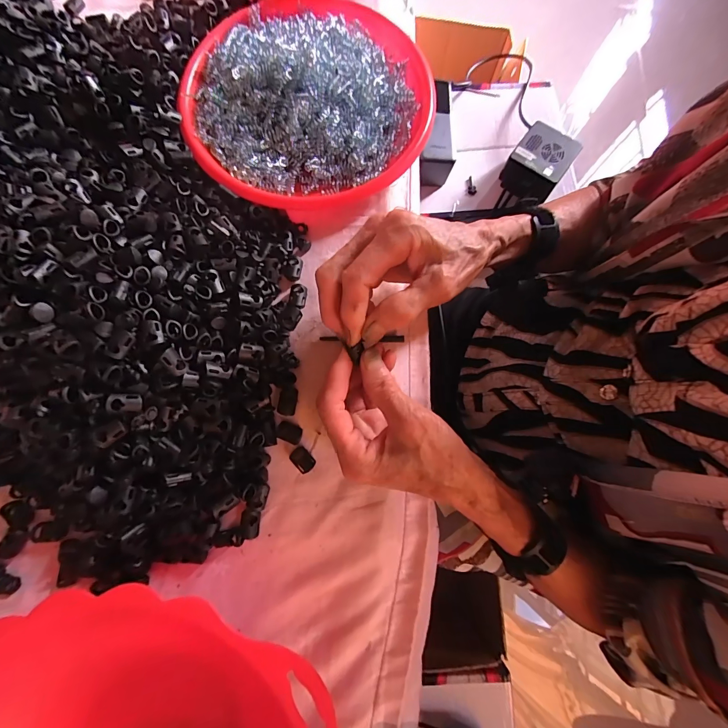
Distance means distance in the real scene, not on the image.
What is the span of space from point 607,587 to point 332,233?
1.225 ft

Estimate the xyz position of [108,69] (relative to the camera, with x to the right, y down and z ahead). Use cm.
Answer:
(-23.3, -26.8, 31.5)

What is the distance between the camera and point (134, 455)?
0.238 meters

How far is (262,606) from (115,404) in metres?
0.181

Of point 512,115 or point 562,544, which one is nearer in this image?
point 562,544

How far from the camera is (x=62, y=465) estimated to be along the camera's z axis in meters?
0.248

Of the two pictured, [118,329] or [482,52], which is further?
[482,52]

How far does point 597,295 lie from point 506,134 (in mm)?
345

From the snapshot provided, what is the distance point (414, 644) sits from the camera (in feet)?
0.844

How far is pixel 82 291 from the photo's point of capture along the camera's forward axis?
0.233 meters

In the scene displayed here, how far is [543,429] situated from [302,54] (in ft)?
1.317

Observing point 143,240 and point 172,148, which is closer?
point 143,240

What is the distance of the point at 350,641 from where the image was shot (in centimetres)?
25.6

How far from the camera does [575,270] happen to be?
35.2 cm

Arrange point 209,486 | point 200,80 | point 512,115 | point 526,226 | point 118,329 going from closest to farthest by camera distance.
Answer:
1. point 118,329
2. point 209,486
3. point 526,226
4. point 200,80
5. point 512,115

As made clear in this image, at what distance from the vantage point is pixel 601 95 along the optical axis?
2.007 meters

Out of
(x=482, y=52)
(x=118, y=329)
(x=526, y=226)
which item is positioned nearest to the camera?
(x=118, y=329)

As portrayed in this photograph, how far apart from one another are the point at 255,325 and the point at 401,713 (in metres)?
0.306

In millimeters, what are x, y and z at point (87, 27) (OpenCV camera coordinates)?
(-272, -330, 340)

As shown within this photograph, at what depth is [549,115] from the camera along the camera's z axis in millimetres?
2142

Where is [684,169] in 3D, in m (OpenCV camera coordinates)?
(0.242, -0.147, 0.262)

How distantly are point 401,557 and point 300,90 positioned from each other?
402mm

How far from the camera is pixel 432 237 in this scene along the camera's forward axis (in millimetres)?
216
